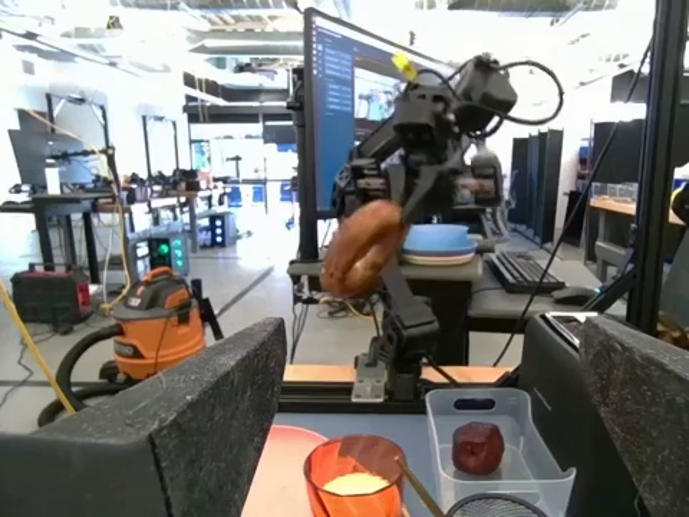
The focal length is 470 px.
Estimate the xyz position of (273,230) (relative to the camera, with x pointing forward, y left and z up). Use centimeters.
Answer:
(564.4, 82.3, 33.2)

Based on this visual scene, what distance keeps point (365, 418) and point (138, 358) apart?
7.344ft

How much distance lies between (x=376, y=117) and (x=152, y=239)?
4101 mm

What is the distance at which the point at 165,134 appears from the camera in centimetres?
534.5

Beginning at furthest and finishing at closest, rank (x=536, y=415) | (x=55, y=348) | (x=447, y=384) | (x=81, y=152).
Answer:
1. (x=81, y=152)
2. (x=55, y=348)
3. (x=447, y=384)
4. (x=536, y=415)

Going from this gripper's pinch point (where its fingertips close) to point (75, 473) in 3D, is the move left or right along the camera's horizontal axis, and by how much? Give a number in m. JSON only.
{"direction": "left", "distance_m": 0.049}

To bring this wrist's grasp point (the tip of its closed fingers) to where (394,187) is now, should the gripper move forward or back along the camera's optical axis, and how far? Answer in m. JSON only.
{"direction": "forward", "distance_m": 0.418}

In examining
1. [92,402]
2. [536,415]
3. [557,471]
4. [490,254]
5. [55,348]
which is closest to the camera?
[557,471]

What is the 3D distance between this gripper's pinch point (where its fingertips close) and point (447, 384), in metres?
0.723

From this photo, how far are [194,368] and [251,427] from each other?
0.018m

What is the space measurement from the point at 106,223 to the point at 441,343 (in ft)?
12.976

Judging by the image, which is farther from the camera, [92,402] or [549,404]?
[92,402]

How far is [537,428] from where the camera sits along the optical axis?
0.549 m

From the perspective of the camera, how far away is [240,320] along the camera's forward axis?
3.553 metres

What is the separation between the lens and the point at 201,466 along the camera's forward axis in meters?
0.072

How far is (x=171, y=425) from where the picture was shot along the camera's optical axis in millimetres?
64

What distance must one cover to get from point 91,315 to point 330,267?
3909 mm

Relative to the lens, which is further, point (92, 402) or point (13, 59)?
point (13, 59)

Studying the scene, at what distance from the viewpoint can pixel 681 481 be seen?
0.226ft

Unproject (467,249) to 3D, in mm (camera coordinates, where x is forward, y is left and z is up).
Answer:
(1075, -291, 22)

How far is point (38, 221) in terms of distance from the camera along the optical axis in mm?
3843

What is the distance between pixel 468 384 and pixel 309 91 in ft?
2.127

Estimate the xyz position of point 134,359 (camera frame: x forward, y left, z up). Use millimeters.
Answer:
(2620, 1123, -547)

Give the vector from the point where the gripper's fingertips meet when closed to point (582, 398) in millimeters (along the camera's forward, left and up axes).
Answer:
(339, -220, -123)

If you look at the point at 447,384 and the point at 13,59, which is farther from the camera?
the point at 13,59

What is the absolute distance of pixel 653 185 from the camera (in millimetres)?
614

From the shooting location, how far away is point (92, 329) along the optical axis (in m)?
3.622
